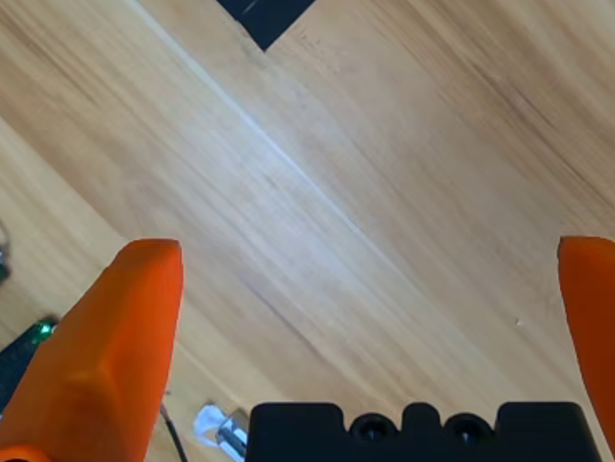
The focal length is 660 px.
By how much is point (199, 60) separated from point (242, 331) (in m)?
0.14

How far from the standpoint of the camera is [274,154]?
1.078ft

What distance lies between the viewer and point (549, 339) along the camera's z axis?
0.33 metres

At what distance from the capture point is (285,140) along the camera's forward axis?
32.7cm

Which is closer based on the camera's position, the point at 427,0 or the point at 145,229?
the point at 427,0

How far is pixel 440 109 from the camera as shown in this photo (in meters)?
0.32

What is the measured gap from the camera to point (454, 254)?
0.33 m

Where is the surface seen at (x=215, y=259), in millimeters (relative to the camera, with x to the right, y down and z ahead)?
(-47, 15, 342)

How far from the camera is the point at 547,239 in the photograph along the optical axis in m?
0.32

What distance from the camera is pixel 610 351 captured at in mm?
119

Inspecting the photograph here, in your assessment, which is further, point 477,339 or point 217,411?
point 217,411

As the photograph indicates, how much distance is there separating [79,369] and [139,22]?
0.857 ft

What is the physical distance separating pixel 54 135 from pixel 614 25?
28.1 cm

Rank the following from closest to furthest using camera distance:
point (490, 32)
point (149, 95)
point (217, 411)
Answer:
1. point (490, 32)
2. point (149, 95)
3. point (217, 411)

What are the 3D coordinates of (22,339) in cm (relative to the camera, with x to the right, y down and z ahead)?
(-14.7, 5.6, 34.6)

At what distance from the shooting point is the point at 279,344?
34.7 cm

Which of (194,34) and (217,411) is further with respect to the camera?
(217,411)

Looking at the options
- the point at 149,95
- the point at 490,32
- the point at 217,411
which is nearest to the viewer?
the point at 490,32

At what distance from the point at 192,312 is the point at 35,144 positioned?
0.12m

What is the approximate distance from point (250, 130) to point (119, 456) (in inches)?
9.41

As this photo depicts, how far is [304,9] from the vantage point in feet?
1.03

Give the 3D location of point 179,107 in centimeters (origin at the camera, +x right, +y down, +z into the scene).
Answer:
(-6.4, -6.2, 33.0)

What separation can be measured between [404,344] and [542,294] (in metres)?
0.07
